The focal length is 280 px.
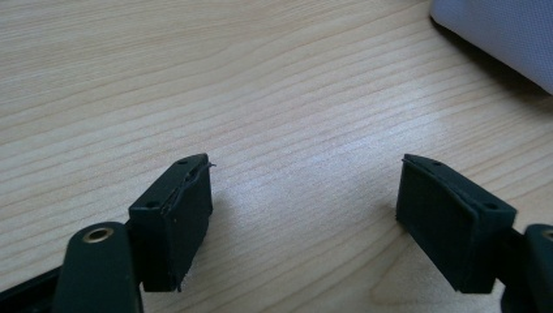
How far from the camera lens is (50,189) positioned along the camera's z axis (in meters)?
0.111

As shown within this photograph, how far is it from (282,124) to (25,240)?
106 mm

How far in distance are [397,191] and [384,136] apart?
25 mm

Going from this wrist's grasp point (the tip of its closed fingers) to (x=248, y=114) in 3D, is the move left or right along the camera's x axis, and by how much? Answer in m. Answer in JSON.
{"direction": "left", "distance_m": 0.022}

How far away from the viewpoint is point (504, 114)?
0.129 metres

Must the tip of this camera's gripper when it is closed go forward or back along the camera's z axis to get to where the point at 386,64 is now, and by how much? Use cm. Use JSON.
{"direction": "forward", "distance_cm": 3.0}

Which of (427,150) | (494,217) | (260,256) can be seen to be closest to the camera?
(494,217)

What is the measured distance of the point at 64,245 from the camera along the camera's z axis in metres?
0.101

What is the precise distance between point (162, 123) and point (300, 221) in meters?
0.074

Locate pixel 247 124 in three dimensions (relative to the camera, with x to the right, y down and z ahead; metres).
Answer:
(-0.013, -0.014, 0.126)

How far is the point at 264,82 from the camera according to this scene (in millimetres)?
137

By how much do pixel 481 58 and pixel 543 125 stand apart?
0.044 metres

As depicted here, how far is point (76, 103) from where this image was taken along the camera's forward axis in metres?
0.131

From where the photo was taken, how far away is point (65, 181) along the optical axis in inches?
4.43

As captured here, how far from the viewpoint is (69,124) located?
0.412ft

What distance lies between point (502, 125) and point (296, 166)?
0.313 feet

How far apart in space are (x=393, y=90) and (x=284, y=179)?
0.070 meters

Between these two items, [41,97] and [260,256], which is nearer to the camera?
[260,256]

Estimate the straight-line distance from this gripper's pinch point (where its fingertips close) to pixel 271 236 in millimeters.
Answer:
27

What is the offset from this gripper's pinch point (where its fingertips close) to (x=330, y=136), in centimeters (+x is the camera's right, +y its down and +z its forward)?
(1.4, -1.6, 0.9)

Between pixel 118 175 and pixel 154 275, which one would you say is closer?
pixel 154 275

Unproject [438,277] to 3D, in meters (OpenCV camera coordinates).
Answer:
(0.055, 0.041, 0.096)

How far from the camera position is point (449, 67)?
0.469 ft

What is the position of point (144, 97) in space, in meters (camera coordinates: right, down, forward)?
(-0.063, -0.028, 0.133)

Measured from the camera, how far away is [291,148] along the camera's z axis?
120mm

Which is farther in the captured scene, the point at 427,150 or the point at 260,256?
the point at 427,150

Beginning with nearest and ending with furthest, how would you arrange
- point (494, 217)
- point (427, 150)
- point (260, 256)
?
1. point (494, 217)
2. point (260, 256)
3. point (427, 150)
